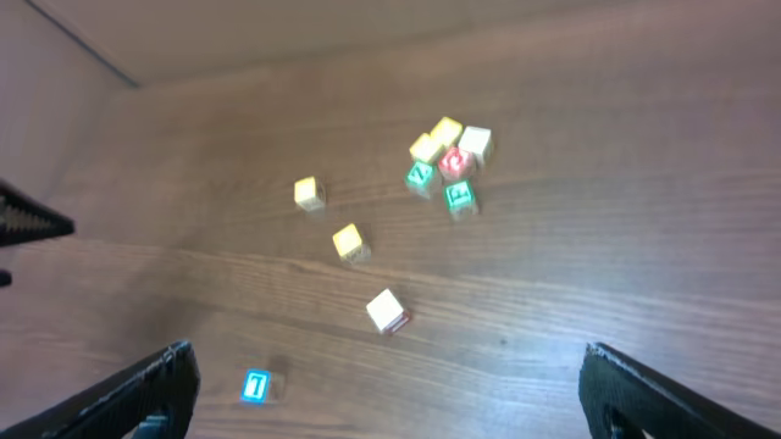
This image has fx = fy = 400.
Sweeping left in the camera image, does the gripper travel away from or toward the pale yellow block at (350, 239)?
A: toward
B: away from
A
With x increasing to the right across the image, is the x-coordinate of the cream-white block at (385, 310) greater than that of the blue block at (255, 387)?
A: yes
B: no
A
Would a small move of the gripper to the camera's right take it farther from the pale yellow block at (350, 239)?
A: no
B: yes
B
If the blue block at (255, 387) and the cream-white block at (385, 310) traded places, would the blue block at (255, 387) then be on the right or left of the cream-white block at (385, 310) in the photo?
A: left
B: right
B
